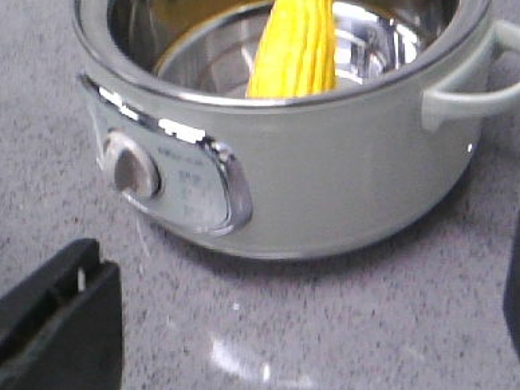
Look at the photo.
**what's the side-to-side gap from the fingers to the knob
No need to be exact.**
My estimate is 9 centimeters to the left.

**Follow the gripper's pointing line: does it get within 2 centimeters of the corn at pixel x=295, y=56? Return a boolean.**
false

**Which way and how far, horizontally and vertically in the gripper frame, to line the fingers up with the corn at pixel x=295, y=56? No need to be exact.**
Go 1 centimeter to the left and 4 centimeters down.

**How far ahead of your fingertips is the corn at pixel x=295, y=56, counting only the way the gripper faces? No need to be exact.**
Looks like 27 centimeters.

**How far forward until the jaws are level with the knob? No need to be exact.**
21 centimeters or so.

